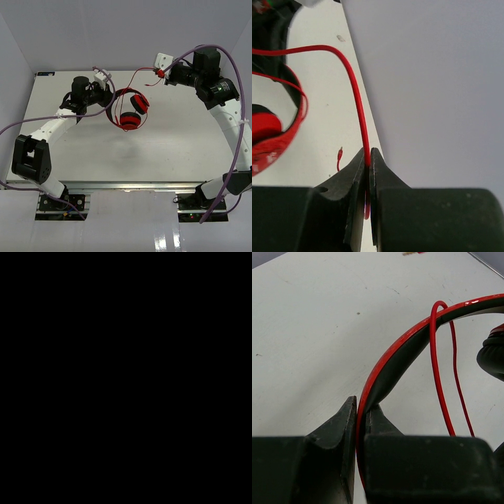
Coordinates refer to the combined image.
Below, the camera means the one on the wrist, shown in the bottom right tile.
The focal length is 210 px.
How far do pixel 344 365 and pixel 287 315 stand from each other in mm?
148

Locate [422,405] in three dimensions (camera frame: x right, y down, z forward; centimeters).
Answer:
(8.1, 5.0, 37.9)

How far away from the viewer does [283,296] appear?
40.3 centimetres

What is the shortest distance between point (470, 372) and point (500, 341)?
1.050 ft

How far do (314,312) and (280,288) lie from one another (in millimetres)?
88

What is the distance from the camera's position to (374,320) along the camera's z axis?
0.428m

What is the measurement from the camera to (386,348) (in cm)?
40.8

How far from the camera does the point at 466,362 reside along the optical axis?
43.6cm

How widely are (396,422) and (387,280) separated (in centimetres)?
32.5

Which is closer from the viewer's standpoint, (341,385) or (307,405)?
(307,405)

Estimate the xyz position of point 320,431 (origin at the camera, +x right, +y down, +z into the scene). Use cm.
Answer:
(-2.4, 2.3, 8.6)

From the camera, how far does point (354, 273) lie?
1.522ft

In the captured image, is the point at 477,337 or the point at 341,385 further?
the point at 477,337

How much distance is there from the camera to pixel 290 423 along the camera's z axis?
321 millimetres

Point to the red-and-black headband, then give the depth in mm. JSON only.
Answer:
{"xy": [417, 341], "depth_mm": 120}

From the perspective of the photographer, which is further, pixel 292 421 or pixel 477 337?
pixel 477 337

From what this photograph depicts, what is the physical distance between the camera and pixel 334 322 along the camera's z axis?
1.329ft

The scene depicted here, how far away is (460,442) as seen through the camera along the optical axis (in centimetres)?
3.4
